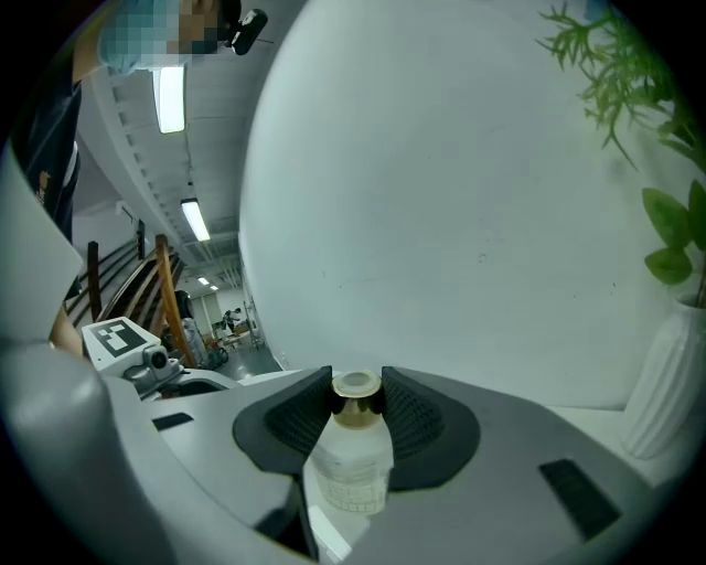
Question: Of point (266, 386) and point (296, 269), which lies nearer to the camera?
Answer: point (266, 386)

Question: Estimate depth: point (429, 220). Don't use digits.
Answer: one hundred seventy-nine millimetres

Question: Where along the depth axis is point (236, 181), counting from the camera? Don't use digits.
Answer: two thousand sixty-five millimetres

